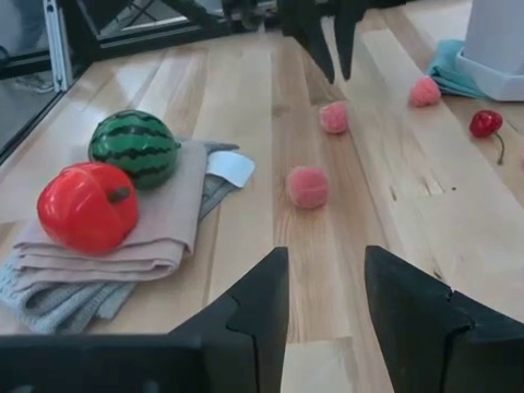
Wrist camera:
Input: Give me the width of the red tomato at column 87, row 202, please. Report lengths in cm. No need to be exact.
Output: roughly 6 cm
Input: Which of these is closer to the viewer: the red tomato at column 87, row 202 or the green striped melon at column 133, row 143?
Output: the red tomato
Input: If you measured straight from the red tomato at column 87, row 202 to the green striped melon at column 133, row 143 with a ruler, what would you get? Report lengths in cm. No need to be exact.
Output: roughly 6 cm
